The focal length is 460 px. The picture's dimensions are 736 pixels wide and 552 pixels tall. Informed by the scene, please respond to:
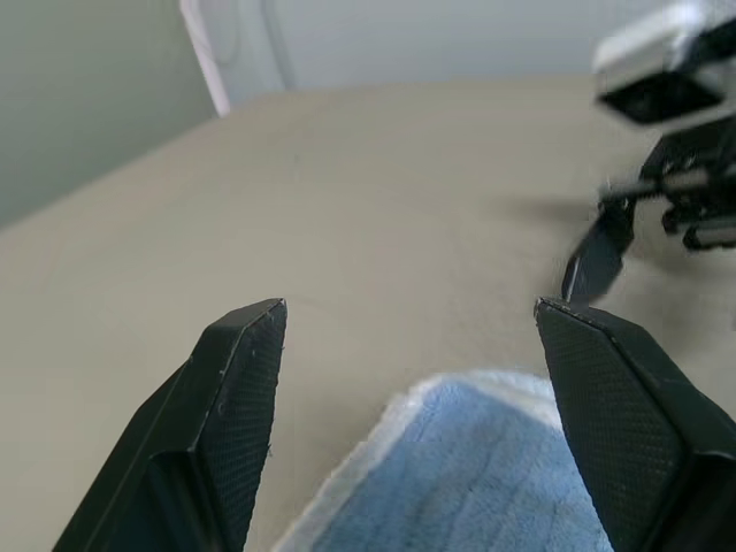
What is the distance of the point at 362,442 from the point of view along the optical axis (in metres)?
0.20

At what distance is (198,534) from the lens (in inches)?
2.46

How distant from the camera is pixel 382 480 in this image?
177mm

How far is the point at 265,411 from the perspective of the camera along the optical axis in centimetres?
8.6

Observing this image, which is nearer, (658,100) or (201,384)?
(201,384)

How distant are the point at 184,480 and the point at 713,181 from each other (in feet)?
0.81

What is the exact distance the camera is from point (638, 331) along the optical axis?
3.02 inches

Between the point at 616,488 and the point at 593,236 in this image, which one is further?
the point at 593,236

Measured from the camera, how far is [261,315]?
0.292 feet

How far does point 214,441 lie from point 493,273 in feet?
0.84

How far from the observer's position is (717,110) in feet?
0.68

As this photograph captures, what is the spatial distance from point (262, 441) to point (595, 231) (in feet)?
0.73

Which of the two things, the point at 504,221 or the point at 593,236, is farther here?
the point at 504,221

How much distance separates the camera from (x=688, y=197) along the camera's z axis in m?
0.23

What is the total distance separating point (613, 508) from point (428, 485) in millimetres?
109

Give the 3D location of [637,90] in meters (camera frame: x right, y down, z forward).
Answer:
(0.126, -0.088, 0.209)

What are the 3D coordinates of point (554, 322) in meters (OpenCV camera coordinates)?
(0.040, 0.010, 0.097)
